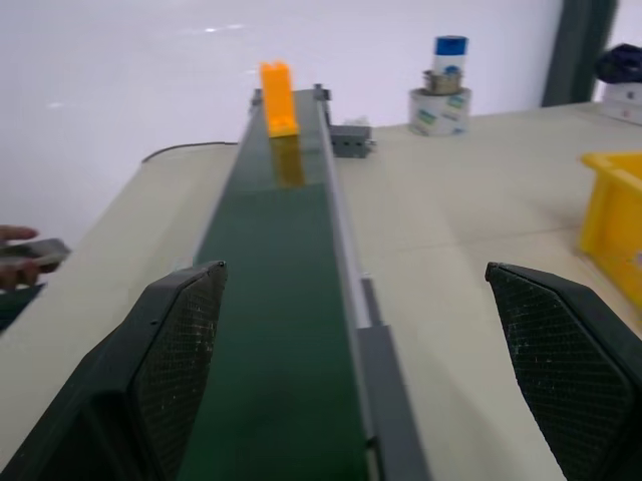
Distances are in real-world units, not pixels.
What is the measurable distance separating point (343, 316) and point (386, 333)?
0.065 feet

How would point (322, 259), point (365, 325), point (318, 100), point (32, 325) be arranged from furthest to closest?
point (318, 100)
point (32, 325)
point (322, 259)
point (365, 325)

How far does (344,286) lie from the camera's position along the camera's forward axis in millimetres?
184

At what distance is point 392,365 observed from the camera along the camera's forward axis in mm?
140

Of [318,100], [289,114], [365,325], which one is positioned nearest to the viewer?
[365,325]

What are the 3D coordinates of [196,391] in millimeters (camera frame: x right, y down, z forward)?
(-26, 30, 80)

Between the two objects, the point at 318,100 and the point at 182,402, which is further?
the point at 318,100

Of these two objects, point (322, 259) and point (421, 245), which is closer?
point (322, 259)

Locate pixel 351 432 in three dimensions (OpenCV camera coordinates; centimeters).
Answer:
(0.9, 5.8, 12.0)

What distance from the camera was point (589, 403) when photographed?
6.6cm

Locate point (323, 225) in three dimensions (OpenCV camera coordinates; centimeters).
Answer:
(0.0, -1.0, 23.9)

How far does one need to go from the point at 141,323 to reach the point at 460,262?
0.30m

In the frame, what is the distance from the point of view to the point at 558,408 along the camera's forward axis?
0.07 metres

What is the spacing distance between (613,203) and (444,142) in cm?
32.2

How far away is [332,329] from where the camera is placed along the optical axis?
159 millimetres

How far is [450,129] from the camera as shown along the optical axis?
1.972 ft

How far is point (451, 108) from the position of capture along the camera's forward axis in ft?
1.92

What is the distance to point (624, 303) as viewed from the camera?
270 millimetres

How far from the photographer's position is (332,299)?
176 mm

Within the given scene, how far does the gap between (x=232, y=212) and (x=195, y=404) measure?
0.20m

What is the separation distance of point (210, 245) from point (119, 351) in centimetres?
17.1

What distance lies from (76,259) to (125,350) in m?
0.40

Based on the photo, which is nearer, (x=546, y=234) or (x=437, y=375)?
(x=437, y=375)
